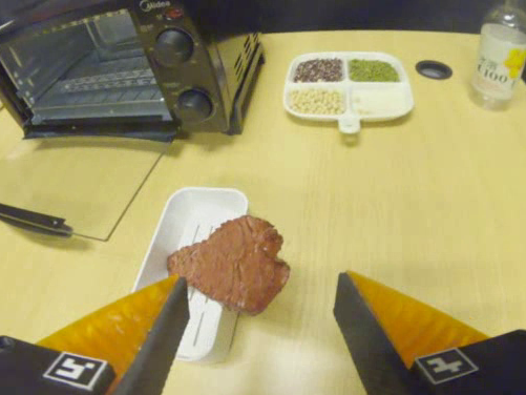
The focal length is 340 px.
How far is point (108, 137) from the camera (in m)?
0.431
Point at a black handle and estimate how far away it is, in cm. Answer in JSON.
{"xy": [32, 217], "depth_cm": 27.6}
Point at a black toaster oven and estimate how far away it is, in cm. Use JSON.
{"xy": [126, 65], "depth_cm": 48.4}
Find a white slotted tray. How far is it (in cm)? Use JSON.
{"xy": [193, 215], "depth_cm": 28.2}
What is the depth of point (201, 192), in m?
0.277
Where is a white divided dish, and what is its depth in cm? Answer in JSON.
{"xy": [407, 103], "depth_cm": 36.7}
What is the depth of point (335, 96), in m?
0.402
